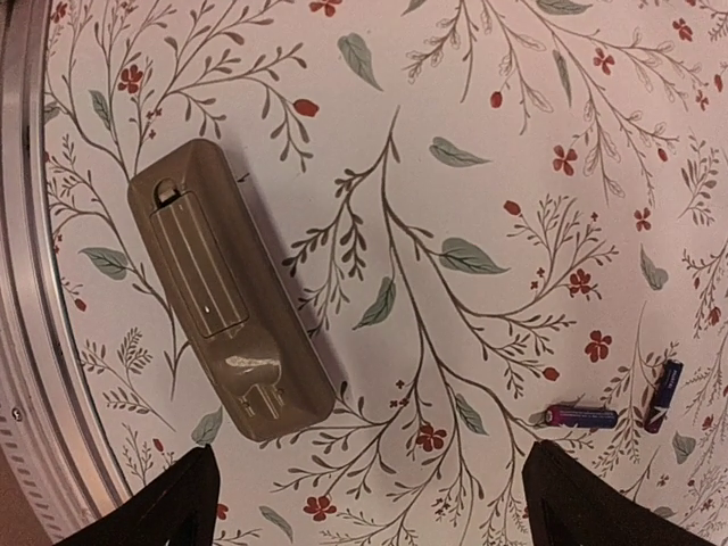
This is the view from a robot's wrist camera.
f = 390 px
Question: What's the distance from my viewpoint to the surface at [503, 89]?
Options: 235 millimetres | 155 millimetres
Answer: 155 millimetres

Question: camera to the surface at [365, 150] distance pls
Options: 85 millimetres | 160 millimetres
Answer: 160 millimetres

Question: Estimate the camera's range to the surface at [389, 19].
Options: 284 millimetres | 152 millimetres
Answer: 152 millimetres

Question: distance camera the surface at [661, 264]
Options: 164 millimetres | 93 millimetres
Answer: 164 millimetres

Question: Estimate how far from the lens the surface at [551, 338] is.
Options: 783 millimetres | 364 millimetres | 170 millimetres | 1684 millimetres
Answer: 170 millimetres

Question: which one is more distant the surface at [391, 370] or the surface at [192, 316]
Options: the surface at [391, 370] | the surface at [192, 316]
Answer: the surface at [391, 370]

